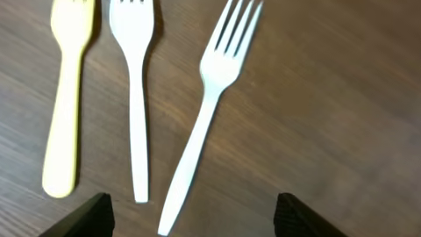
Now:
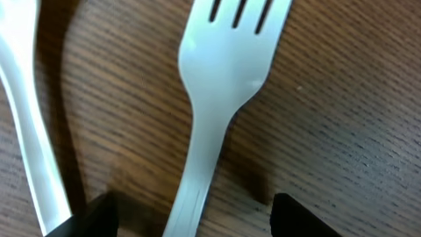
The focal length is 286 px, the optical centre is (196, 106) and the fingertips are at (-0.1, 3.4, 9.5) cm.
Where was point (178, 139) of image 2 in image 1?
[196, 102]
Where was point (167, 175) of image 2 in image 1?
[189, 118]
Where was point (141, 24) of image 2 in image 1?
[186, 48]
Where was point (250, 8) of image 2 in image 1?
[232, 45]
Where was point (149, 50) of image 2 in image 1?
[188, 60]
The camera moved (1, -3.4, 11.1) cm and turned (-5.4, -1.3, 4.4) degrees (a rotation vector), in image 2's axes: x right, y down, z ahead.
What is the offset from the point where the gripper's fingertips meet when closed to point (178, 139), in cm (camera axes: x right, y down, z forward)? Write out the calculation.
Same point in image 1: (196, 102)
Lens distortion: small
Corrected for the turn = (196, 102) rotated by (5.4, 1.3, -4.4) degrees = (201, 75)
Parallax in y = 75 - 139 = -64 px
Pixels from centre = 75 - 106 = -31 px
Depth = (focal length * move down - pixels from centre * move ahead) / parallax = (286 * (-3.4) - (-31) * 11.1) / (-64) = (-972.4 - (-344.1)) / (-64) = -628.3 / (-64) = 9.8 cm
Right of the camera = (x - centre x) * depth / focal length = (178 - 196) * 9.8 / 286 = -0.6 cm
Down from the camera = (y - centre y) * depth / focal length = (139 - 106) * 9.8 / 286 = 1.1 cm
Offset = (right, down, depth) - fingertips = (-0.6, 1.1, 9.8) - (-0.1, 3.4, 9.5) = (-0.5, -2.3, 0.3) cm
Between the fingers? no
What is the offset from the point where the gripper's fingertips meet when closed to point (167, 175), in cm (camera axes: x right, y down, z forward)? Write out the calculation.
Same point in image 1: (189, 118)
Lens distortion: small
Corrected for the turn = (189, 118) rotated by (5.4, 1.3, -4.4) degrees = (195, 91)
Parallax in y = 91 - 175 = -84 px
Pixels from centre = 91 - 106 = -15 px
Depth = (focal length * move down - pixels from centre * move ahead) / parallax = (286 * (-3.4) - (-15) * 11.1) / (-84) = (-972.4 - (-166.5)) / (-84) = -805.9 / (-84) = 9.6 cm
Right of the camera = (x - centre x) * depth / focal length = (167 - 196) * 9.6 / 286 = -1.0 cm
Down from the camera = (y - centre y) * depth / focal length = (175 - 106) * 9.6 / 286 = 2.3 cm
Offset = (right, down, depth) - fingertips = (-1.0, 2.3, 9.6) - (-0.1, 3.4, 9.5) = (-0.9, -1.1, 0.1) cm
Between the fingers? maybe
